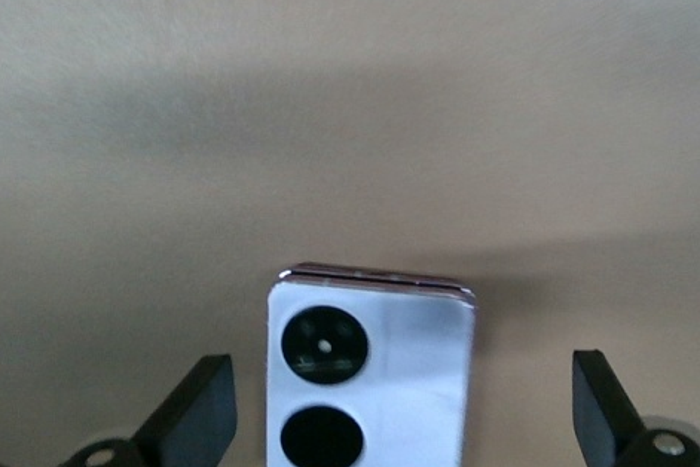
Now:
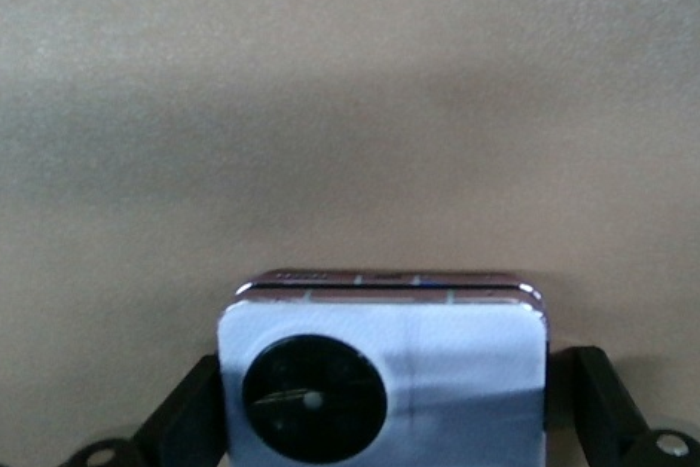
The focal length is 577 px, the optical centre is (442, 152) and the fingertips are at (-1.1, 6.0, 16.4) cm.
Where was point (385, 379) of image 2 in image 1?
[370, 338]
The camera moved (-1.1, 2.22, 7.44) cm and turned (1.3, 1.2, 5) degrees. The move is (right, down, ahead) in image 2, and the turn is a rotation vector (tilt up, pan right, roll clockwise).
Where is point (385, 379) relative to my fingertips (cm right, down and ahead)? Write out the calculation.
Same point in image 1: (370, 338)
Lens distortion: small
With the camera's turn undone = (370, 338) rotated by (-1.3, -1.2, -5) degrees = (374, 359)
Disparity in y = 359 − 379 = -20 px
Pixels from centre = 359 − 152 = 207 px
Depth = (focal length × move down − pixels from centre × move ahead) ÷ disparity = (577 × 2.22 − 207 × 7.44) ÷ (-20) = (1280.94 − 1540.08) ÷ (-20) = -259.14 ÷ (-20) = 13.0 cm
Right of the camera = (x − centre x) × depth ÷ focal length = (385 − 442) × 13.0 ÷ 577 = -1.3 cm
Down from the camera = (y − centre y) × depth ÷ focal length = (379 − 152) × 13.0 ÷ 577 = 5.1 cm
Offset = (right, down, depth) − fingertips = (-1.3, 5.1, 13.0) − (-1.1, 6.0, 16.4) = (-0.2, -0.9, -3.4) cm
Between the fingers? maybe
